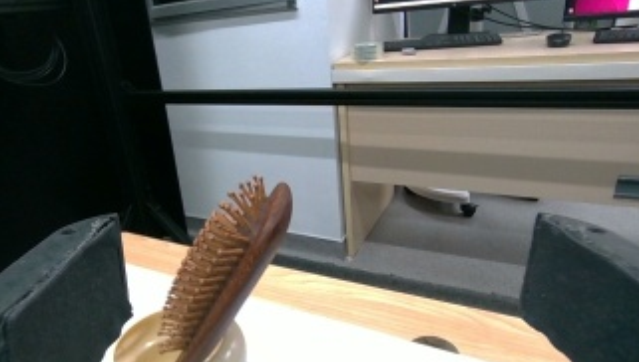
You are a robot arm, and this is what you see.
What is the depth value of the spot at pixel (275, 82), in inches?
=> Roughly 59.1 in
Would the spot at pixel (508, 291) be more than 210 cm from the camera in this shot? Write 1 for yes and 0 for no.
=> 0
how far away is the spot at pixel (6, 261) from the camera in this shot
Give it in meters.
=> Roughly 1.328 m
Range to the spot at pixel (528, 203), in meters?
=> Roughly 2.003 m
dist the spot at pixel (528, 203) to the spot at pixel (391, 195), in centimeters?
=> Roughly 60.0 cm
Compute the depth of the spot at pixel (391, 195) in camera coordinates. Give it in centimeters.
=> Roughly 211.0 cm
